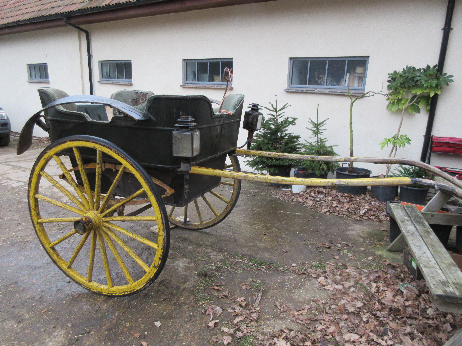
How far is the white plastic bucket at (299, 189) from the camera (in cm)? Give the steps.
Opposite edges: (291, 187), (306, 188)
True size ~ 24.4 cm
Apparent size = sqrt((306 - 291)**2 + (188 - 187)**2) = 15 px
Focal length ~ 310 px
Depth = focal length * true size / apparent size = 310 * 24.4 / 15 = 504.3 cm
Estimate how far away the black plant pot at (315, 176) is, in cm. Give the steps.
Opposite edges: (306, 174), (327, 175)
True size ~ 35.3 cm
Apparent size = sqrt((327 - 306)**2 + (175 - 174)**2) = 21 px
Depth = focal length * true size / apparent size = 310 * 35.3 / 21 = 521.1 cm
